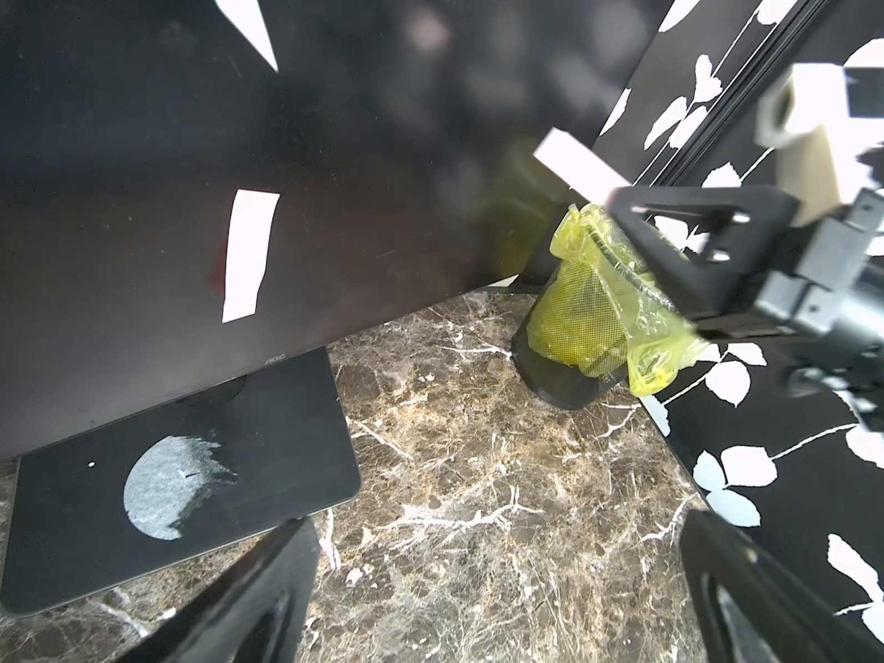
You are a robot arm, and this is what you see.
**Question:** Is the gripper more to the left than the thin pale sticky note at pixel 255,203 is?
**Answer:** No

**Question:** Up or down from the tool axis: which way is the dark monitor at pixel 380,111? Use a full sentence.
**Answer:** For pointing at the dark monitor at pixel 380,111, the required vertical shift in the gripper's frame is up.

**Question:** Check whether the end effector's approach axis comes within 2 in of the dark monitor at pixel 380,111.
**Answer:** No

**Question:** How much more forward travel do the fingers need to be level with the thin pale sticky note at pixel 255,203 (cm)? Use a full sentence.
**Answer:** The axial distance from the jaws to the thin pale sticky note at pixel 255,203 is 13.2 cm.

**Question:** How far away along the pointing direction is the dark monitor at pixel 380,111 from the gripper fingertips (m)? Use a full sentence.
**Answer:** The remaining forward travel before the fingers are even with the dark monitor at pixel 380,111 is 0.163 m.

